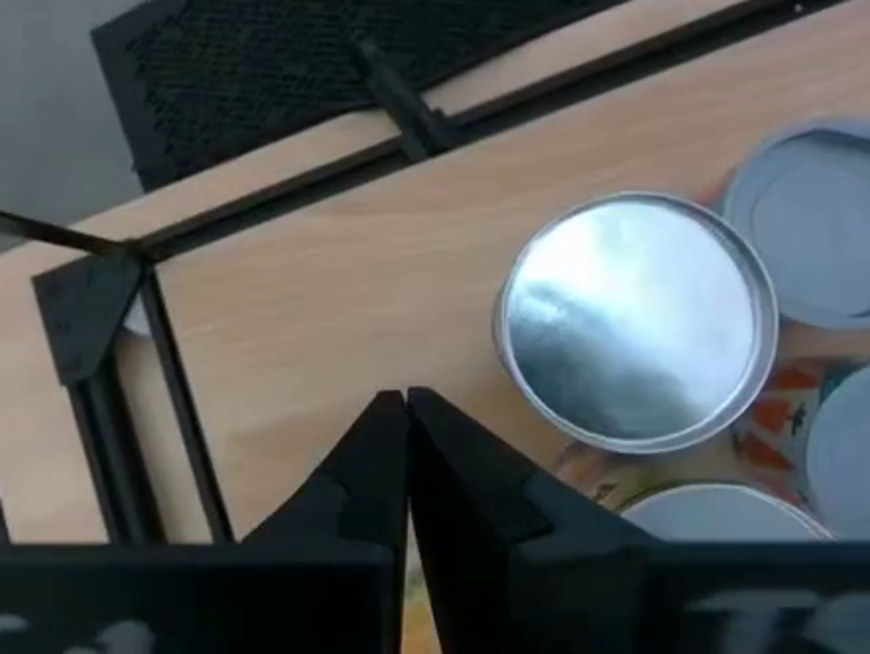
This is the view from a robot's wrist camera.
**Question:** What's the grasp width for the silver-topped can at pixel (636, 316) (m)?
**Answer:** approx. 0.07 meters

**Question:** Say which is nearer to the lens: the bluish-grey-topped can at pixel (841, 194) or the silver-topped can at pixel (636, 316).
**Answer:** the silver-topped can

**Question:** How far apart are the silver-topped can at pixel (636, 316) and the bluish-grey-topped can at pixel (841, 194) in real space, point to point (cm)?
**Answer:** approx. 9 centimeters

